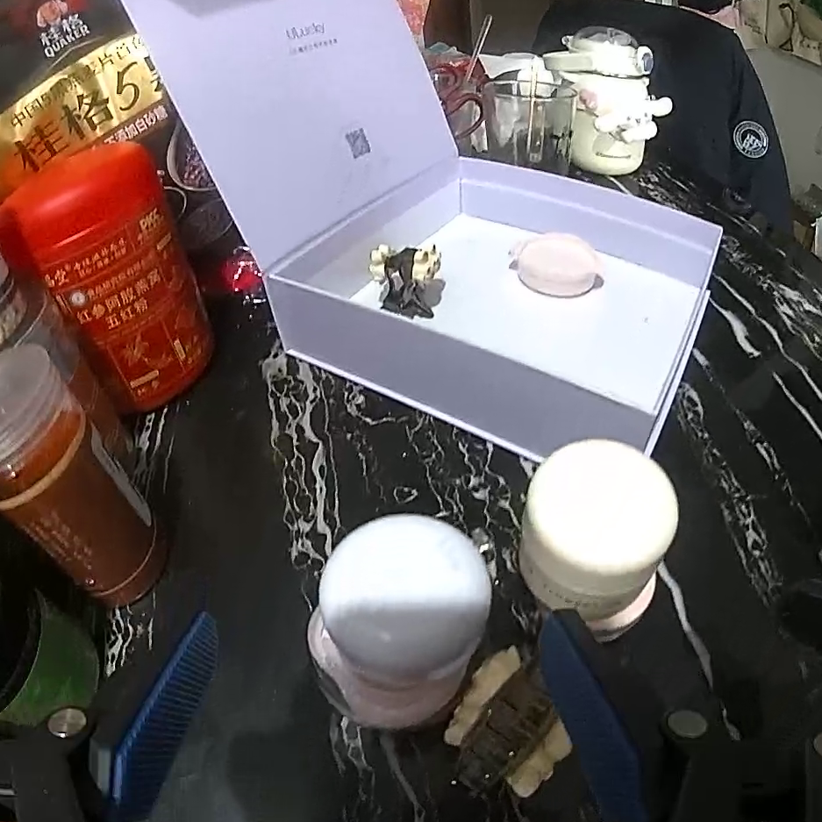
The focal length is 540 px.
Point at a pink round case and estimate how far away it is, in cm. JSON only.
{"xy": [557, 264], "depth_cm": 33.2}
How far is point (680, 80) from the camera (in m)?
0.488
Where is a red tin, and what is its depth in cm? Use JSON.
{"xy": [108, 282], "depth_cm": 24.6}
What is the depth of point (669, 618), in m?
0.202
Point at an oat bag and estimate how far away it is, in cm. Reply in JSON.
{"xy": [82, 124], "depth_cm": 25.0}
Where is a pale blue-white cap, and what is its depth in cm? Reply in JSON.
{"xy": [402, 606], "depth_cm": 14.2}
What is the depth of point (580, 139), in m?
0.460
